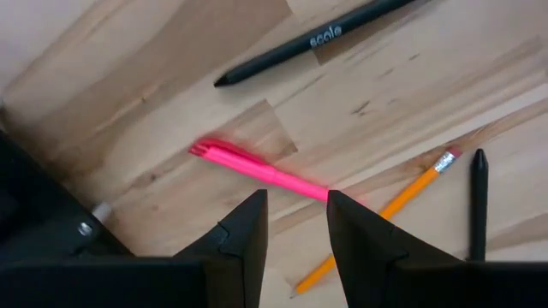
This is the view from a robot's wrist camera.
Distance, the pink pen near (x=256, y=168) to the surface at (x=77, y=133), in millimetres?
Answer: 133
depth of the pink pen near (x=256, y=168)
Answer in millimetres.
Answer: 195
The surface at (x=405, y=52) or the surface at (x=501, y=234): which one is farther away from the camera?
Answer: surface at (x=501, y=234)
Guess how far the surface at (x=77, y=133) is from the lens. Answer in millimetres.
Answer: 199
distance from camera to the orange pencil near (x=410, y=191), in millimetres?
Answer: 200
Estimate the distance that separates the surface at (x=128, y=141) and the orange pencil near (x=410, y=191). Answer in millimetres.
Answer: 208
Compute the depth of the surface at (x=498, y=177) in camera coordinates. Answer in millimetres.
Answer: 199
